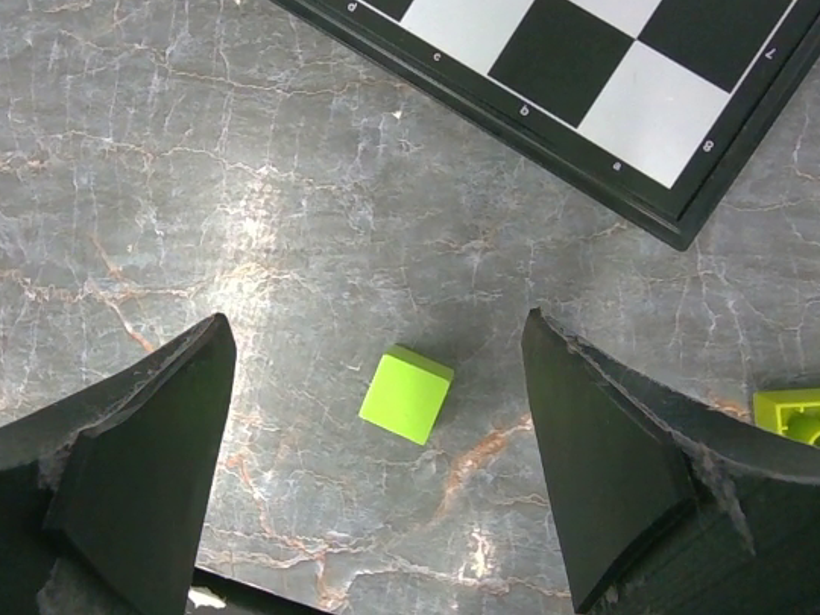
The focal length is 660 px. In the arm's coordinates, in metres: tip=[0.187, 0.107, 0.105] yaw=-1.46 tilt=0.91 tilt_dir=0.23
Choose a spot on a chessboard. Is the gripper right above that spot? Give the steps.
Chessboard: at (612, 18)
Spot straight below the gripper: (421, 304)
Offset right in the picture ~ 0.066 m
Offset up in the picture ~ 0.096 m
Picture right, in the arm's axes = (cos(yaw), sin(yaw)) = (cos(-1.46), sin(-1.46)) = (0.111, -0.994)
Picture up, in the arm's axes = (-sin(yaw), cos(yaw)) = (0.994, 0.111)
Move = offset right * picture right + offset up * picture up = 0.066 * (0.111, -0.994) + 0.096 * (0.994, 0.111) = (0.103, -0.055) m
Target = tip + move = (0.187, 0.107) + (0.103, -0.055) = (0.290, 0.052) m
Length of the move = sqrt(0.103**2 + (-0.055)**2) = 0.117 m
Lined up (within 0.02 m)? 0.117 >= 0.02, so no
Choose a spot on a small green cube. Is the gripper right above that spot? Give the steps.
Small green cube: at (412, 378)
Spot straight below the gripper: (421, 304)
Offset right in the picture ~ -0.001 m
Offset up in the picture ~ -0.024 m
Picture right, in the arm's axes = (cos(yaw), sin(yaw)) = (cos(-1.46), sin(-1.46)) = (0.111, -0.994)
Picture up, in the arm's axes = (-sin(yaw), cos(yaw)) = (0.994, 0.111)
Move = offset right * picture right + offset up * picture up = -0.001 * (0.111, -0.994) + (-0.024) * (0.994, 0.111) = (-0.024, -0.002) m
Target = tip + move = (0.187, 0.107) + (-0.024, -0.002) = (0.163, 0.105) m
Length of the move = sqrt((-0.024)**2 + (-0.002)**2) = 0.024 m
Lined up (within 0.02 m)? 0.024 >= 0.02, so no
